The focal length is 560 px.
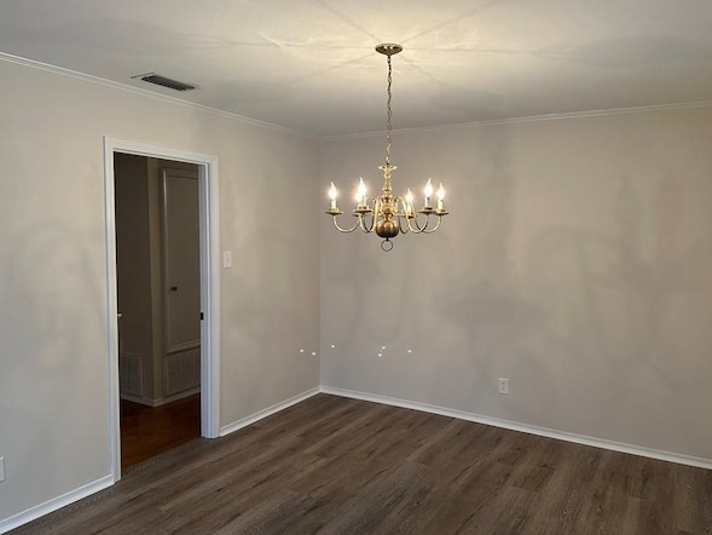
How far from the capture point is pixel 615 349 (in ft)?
12.8

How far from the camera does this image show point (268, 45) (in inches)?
101

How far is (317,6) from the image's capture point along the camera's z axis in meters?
2.12

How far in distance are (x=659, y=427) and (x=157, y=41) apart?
3888 millimetres

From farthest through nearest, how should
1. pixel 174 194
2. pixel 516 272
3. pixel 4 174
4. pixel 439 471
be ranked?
pixel 174 194 → pixel 516 272 → pixel 439 471 → pixel 4 174

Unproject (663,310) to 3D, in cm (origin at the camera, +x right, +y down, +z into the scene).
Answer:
(210, 29, 375)

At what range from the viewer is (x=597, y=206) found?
393cm

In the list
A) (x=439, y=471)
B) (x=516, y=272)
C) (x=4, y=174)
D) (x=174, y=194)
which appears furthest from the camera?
(x=174, y=194)

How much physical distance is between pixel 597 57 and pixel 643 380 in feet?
7.55

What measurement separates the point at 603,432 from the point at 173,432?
10.6ft

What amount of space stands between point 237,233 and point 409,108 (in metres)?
1.58

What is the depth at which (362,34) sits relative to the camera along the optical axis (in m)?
2.40

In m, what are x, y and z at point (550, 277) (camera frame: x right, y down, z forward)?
(1.45, 0.08, 4.12)

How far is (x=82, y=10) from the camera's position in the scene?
7.17ft

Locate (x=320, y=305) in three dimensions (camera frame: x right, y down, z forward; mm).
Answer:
(-328, 358, 5224)

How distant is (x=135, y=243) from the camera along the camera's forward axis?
16.2ft

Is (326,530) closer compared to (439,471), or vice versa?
(326,530)

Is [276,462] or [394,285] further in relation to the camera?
[394,285]

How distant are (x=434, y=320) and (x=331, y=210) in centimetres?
231

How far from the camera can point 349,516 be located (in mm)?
3060

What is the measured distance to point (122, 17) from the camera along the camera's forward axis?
2253mm

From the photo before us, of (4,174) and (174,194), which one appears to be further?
(174,194)

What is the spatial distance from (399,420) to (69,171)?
3005 mm
